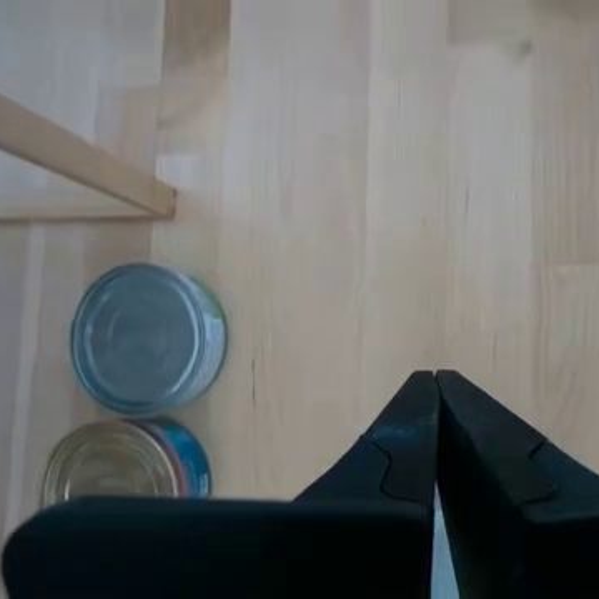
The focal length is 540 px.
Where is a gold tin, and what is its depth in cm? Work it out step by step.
Position in the image: (125, 471)
Endpoints: (48, 465), (205, 455)
Size in pixels = sqrt((205 - 48)**2 + (465 - 455)**2) = 157 px
Real size ~ 8.3 cm
Depth = focal length * real size / size in pixels = 540 * 8.3 / 157 = 28.5 cm
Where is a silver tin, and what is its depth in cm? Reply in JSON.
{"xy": [147, 338], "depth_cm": 30.1}
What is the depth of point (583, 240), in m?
0.29
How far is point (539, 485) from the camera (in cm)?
6.2
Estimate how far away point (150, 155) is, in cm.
34.6
